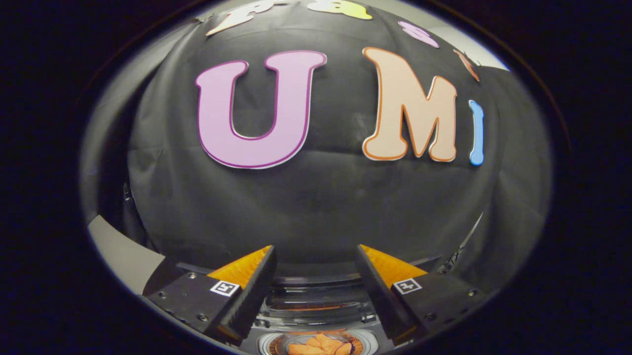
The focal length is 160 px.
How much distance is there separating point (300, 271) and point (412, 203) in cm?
40.7

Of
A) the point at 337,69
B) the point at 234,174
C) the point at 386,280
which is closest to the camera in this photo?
the point at 386,280

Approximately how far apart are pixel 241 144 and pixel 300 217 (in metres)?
0.227

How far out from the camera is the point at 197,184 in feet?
1.091

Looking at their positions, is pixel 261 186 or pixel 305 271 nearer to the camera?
pixel 261 186

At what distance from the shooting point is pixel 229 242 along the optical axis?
393 mm

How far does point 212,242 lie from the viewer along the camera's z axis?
1.300 ft

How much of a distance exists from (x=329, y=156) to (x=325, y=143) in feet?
0.101

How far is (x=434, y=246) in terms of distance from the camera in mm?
476

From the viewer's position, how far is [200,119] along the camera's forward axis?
0.901ft

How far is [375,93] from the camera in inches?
10.70

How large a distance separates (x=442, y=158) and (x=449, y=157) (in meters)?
0.039

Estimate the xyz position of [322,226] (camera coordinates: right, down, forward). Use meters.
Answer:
(0.008, 0.117, 0.378)

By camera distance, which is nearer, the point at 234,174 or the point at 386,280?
the point at 386,280

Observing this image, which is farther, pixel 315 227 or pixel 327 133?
pixel 315 227

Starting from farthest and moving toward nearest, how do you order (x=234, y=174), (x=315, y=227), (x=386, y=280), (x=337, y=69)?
(x=315, y=227) → (x=234, y=174) → (x=337, y=69) → (x=386, y=280)

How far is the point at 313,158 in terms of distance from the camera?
0.318 m

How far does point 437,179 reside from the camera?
1.198 feet

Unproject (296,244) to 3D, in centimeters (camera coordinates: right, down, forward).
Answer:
(-6.2, 18.4, 39.6)

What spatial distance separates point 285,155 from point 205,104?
0.255m

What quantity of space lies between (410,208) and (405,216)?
0.029m

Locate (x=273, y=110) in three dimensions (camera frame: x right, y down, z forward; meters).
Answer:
(-0.092, -0.169, 0.283)

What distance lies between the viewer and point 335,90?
269 mm
